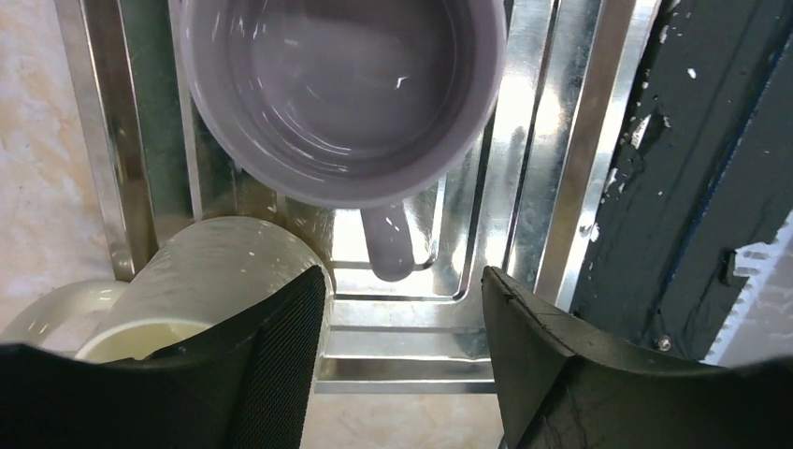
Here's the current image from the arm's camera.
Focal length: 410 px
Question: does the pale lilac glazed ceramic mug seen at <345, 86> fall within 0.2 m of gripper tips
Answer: Yes

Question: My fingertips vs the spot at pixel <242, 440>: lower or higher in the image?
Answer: Higher

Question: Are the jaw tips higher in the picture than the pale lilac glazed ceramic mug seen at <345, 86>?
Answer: No

